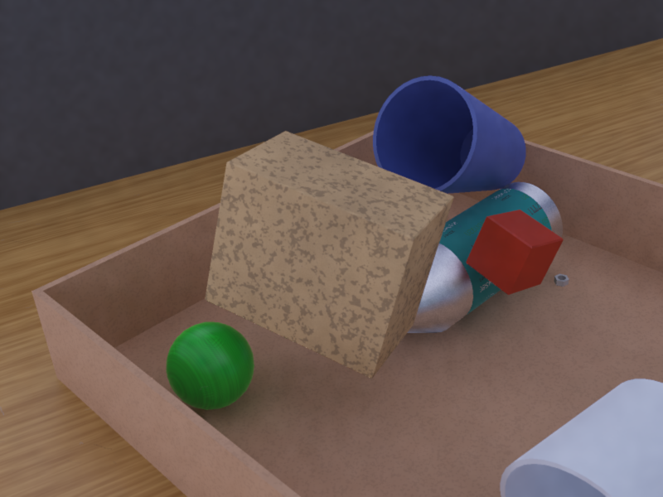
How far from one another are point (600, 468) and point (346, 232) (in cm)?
17.6

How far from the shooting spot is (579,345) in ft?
1.88

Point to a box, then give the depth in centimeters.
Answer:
[324, 248], 45.7 centimeters

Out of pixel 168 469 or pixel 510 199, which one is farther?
pixel 510 199

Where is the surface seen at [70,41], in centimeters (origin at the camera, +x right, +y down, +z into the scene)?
(-23.9, -19.0, 74.2)

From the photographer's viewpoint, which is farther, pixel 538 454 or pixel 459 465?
pixel 459 465

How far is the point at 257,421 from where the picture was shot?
523 millimetres

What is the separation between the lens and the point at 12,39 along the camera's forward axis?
2.353ft

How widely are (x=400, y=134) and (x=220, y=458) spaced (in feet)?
1.00

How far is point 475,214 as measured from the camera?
60.5cm

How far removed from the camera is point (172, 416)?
17.32 inches

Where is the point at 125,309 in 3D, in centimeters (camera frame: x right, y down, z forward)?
(-14.9, 4.4, 58.7)

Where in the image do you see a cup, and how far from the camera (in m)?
[442,137], 0.660 m

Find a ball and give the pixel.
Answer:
(210, 365)

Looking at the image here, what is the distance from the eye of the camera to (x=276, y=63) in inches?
33.62

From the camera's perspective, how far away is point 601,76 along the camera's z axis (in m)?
1.01

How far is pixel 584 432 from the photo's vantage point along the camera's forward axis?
38.9cm

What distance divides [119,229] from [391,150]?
0.28m

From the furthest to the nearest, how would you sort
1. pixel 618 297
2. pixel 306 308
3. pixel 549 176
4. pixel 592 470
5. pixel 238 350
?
pixel 549 176, pixel 618 297, pixel 238 350, pixel 306 308, pixel 592 470

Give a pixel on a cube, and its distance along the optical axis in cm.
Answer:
(514, 251), 52.9 cm

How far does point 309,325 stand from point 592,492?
0.598 feet
